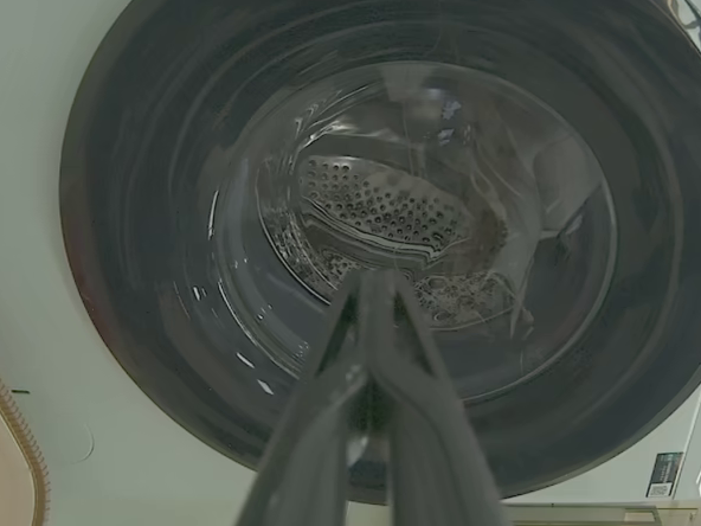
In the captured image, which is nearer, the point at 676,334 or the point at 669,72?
the point at 669,72

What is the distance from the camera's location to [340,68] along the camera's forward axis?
0.372m

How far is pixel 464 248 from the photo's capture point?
1.550 ft

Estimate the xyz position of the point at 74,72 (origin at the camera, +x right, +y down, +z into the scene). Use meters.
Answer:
(-0.182, -0.125, 0.383)

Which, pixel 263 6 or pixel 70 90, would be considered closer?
pixel 263 6

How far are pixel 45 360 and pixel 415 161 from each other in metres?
0.379

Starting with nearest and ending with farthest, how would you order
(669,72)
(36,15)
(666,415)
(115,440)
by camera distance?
(669,72) < (36,15) < (666,415) < (115,440)

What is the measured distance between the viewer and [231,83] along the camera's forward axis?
14.55 inches

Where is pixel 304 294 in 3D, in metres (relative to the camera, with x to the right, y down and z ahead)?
(-0.039, 0.028, 0.509)

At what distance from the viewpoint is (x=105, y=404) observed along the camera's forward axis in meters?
0.553

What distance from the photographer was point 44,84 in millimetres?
390

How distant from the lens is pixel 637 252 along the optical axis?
0.385 metres

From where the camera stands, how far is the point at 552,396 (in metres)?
0.468

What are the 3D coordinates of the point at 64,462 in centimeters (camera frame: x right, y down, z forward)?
(-30.3, 21.3, 61.2)

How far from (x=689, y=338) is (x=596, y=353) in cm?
6.6

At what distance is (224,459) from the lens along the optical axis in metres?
0.577

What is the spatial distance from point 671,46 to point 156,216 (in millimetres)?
342

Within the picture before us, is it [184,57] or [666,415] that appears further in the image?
[666,415]

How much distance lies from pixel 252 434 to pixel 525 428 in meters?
0.236

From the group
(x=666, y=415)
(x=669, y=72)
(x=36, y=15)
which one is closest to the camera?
(x=669, y=72)

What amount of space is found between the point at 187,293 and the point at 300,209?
110 millimetres

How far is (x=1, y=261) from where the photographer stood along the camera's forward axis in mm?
474

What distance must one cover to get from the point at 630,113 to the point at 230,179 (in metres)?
0.269
